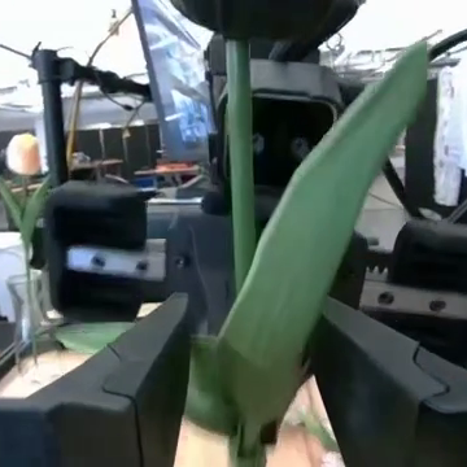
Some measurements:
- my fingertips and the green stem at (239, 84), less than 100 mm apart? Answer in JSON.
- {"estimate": true}
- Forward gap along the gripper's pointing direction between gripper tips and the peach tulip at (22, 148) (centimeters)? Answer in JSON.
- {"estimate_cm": 35.3}
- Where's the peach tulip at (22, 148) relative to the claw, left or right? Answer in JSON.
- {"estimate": "left"}
